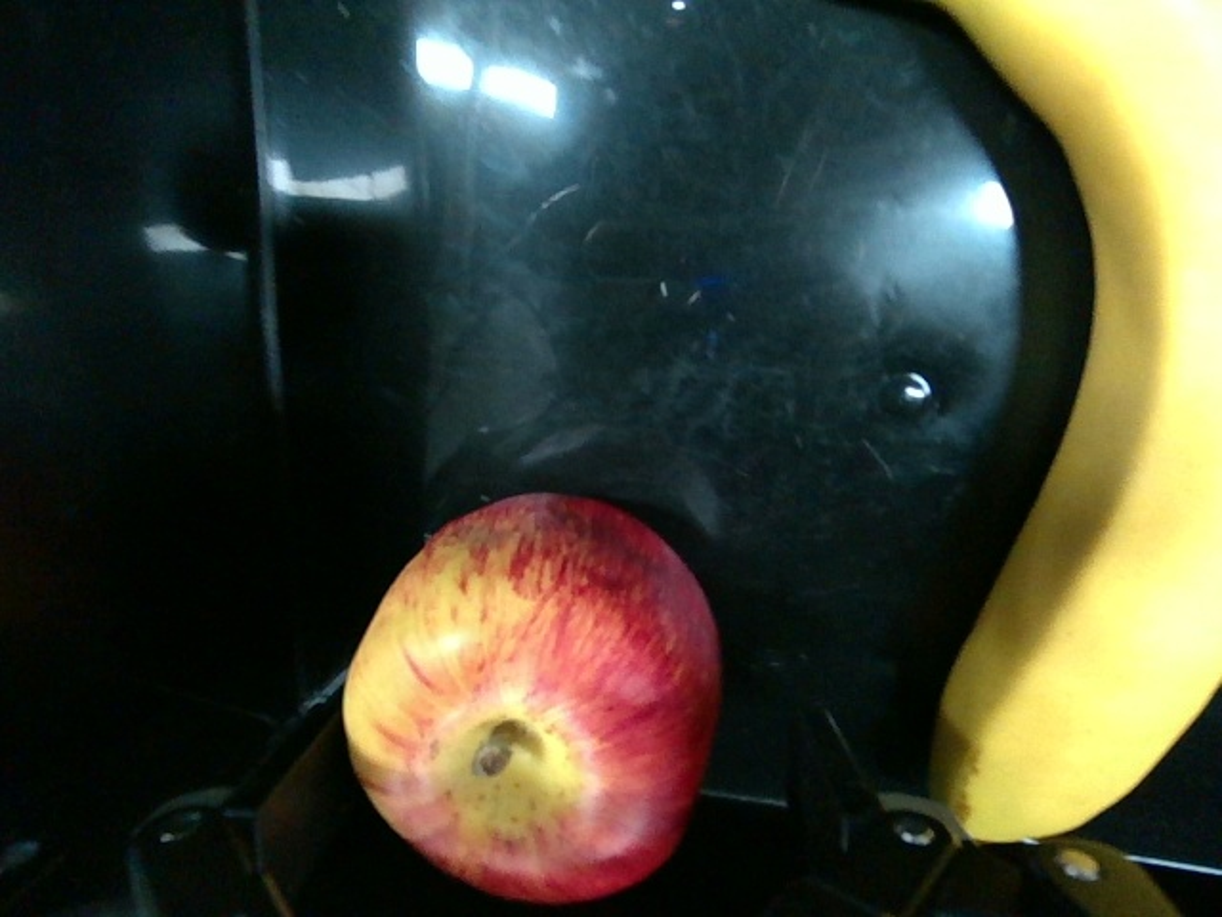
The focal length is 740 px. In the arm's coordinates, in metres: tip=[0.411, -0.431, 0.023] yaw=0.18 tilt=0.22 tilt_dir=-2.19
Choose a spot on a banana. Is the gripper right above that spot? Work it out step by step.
Banana: pixel (1089, 663)
Spot straight below the gripper: (570, 746)
Error right in the image ≈ 0.098 m
Error up in the image ≈ 0.031 m
Image right, in the arm's axes = (cos(yaw), sin(yaw)) = (cos(0.18), sin(0.18)) = (0.984, 0.179)
Image up, in the arm's axes = (-sin(yaw), cos(yaw)) = (-0.179, 0.984)
Move = error right * image right + error up * image up = 0.098 * (0.984, 0.179) + 0.031 * (-0.179, 0.984) = (0.091, 0.048) m
Target = tip + move = (0.411, -0.431) + (0.091, 0.048) = (0.502, -0.383) m
Length of the move = sqrt(0.091^2 + 0.048^2) = 0.103 m
Lined up (within 0.02 m)? 0.103 >= 0.02, so no
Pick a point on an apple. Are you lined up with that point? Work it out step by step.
Apple: pixel (531, 688)
Spot straight below the gripper: (570, 746)
Error right in the image ≈ 0.003 m
Error up in the image ≈ 0.036 m
Image right, in the arm's axes = (cos(yaw), sin(yaw)) = (cos(0.18), sin(0.18)) = (0.984, 0.179)
Image up, in the arm's axes = (-sin(yaw), cos(yaw)) = (-0.179, 0.984)
Move = error right * image right + error up * image up = 0.003 * (0.984, 0.179) + 0.036 * (-0.179, 0.984) = (-0.003, 0.036) m
Target = tip + move = (0.411, -0.431) + (-0.003, 0.036) = (0.408, -0.395) m
Length of the move = sqrt((-0.003)^2 + 0.036^2) = 0.036 m
Lined up (within 0.02 m)? 0.036 >= 0.02, so no
